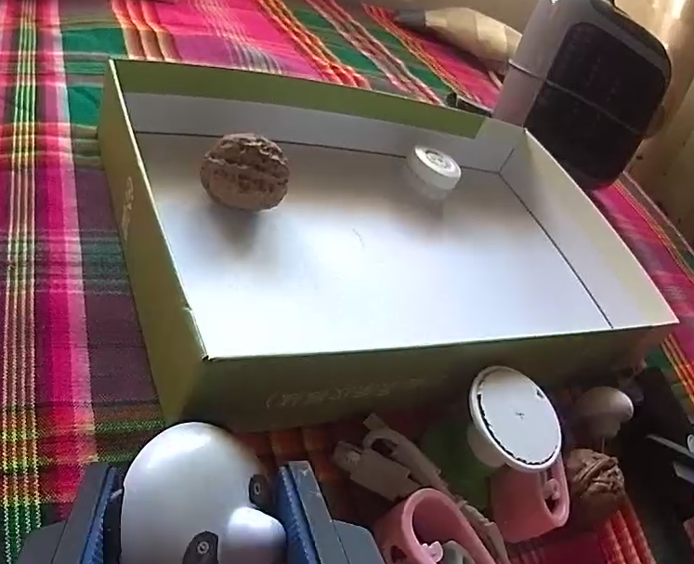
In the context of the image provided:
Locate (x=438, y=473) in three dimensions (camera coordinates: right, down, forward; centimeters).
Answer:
(2.7, 5.1, 14.9)

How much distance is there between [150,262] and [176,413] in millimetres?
42

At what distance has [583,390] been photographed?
23.5 centimetres

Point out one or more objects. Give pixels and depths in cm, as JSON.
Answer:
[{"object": "grey mushroom-shaped hook", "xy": [604, 412], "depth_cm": 20.2}, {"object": "green box", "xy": [382, 393], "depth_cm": 15.4}]

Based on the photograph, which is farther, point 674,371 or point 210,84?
point 674,371

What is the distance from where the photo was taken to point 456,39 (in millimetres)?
551

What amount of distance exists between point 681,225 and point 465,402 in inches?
38.31

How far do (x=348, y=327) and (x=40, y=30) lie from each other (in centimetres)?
24.5

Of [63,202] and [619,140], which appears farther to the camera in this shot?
[619,140]

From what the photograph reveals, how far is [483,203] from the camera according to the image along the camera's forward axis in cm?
30.8

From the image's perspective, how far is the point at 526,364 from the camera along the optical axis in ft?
0.618

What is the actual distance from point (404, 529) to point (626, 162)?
1.189 feet

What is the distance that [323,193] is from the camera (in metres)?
0.246

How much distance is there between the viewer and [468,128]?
309 millimetres

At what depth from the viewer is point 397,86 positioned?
39.8cm

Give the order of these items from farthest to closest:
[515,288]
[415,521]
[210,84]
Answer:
[515,288] > [210,84] > [415,521]

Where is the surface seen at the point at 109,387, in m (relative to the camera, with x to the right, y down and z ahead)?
(-0.063, 0.028, 0.141)

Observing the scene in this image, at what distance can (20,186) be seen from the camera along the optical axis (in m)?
0.180
